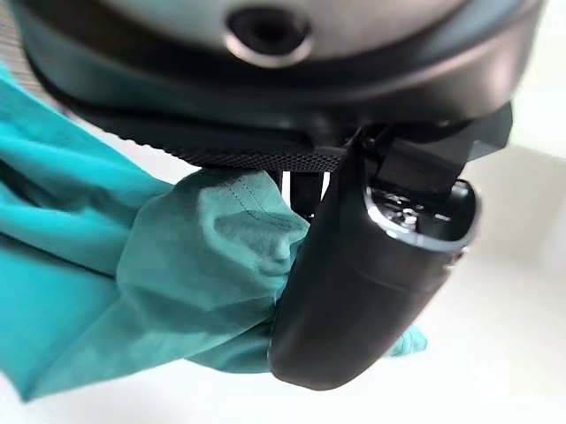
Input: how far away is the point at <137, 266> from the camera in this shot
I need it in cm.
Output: approximately 9.6 centimeters
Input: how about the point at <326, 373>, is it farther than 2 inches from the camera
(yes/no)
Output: yes
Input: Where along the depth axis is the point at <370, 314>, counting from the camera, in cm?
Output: approximately 7.2 centimeters
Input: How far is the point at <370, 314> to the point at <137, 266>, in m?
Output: approximately 0.081 meters
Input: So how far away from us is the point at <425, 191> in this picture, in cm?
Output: approximately 6.4 centimeters
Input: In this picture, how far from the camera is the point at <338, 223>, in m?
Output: approximately 0.065 meters
